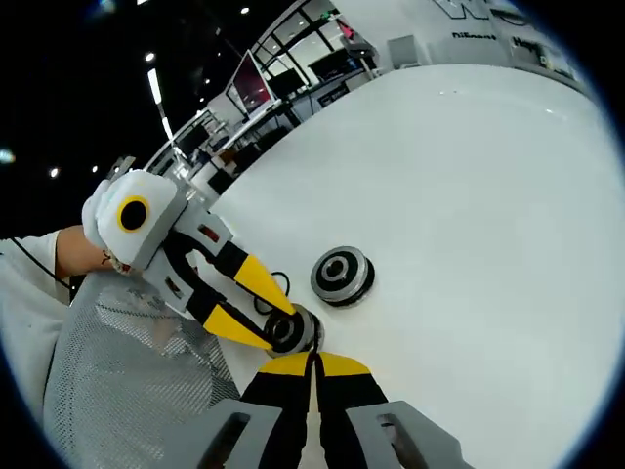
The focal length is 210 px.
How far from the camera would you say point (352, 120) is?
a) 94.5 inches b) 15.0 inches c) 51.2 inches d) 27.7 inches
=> b
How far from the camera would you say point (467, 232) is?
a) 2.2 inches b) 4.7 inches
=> b
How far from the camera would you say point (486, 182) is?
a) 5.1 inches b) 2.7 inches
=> a
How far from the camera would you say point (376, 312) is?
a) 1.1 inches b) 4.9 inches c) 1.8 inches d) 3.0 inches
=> b
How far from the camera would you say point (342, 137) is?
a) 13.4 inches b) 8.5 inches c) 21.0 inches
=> a
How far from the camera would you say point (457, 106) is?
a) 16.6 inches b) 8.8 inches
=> b
